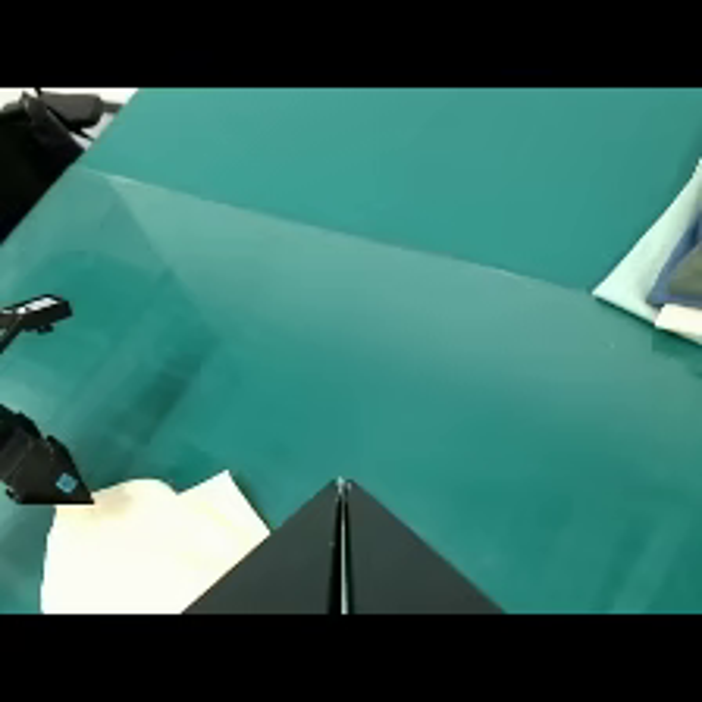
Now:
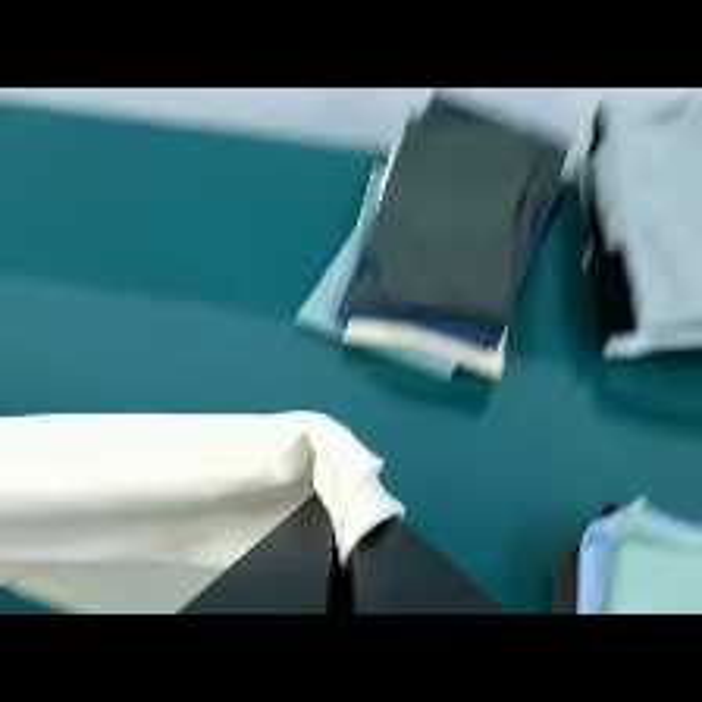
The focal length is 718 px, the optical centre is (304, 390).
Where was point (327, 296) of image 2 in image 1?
[633, 267]
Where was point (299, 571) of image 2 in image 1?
on the gripper
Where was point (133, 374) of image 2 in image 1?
[372, 346]
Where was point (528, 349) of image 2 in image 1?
out of view
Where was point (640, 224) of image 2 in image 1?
out of view
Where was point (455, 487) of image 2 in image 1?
out of view
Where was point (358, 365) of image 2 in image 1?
[662, 368]
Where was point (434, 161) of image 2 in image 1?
out of view
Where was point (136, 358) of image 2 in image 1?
[378, 327]
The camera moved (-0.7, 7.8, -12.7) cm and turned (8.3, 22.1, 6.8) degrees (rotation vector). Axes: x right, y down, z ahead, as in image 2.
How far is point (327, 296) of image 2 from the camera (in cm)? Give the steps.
Match in image 1: (633, 267)
Lens distortion: small
Corrected for the turn = (633, 267) rotated by (-8.3, -22.1, -6.8) degrees = (324, 361)
Parallax in y = 361 - 296 = 65 px
Pixels from centre = 361 - 390 = -29 px
Depth = (focal length · move down - pixels from centre · move ahead) / parallax = (718 · 7.8 - (-29) · (-12.7)) / 65 = (5600.4 - 368.3) / 65 = 5232.1 / 65 = 80.5 cm
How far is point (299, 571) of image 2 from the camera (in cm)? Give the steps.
Match in image 1: it moves with the camera, so can't triangulate
Estimated depth ≈ 11.8 cm
